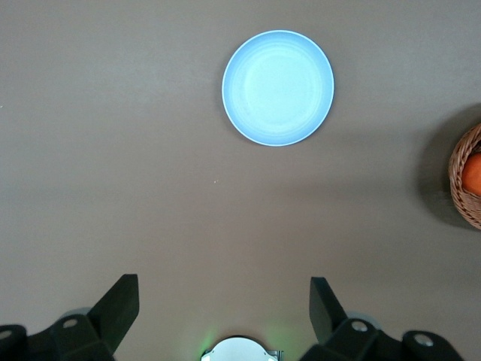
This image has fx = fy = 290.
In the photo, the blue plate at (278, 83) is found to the right of the gripper.
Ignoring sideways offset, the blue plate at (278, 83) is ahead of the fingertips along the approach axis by 38.9 centimeters.
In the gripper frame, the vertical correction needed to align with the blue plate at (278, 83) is 21.3 centimeters up.
